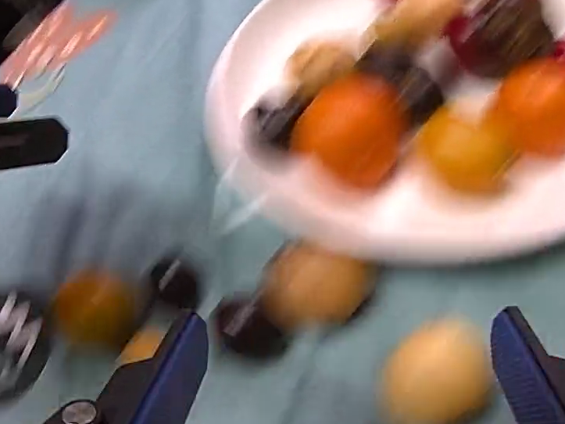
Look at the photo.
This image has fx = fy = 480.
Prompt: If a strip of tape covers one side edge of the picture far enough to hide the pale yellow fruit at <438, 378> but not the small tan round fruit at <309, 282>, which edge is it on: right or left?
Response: right

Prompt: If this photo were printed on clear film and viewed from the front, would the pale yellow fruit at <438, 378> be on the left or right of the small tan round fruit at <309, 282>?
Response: right

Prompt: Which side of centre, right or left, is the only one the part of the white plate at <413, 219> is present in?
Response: right

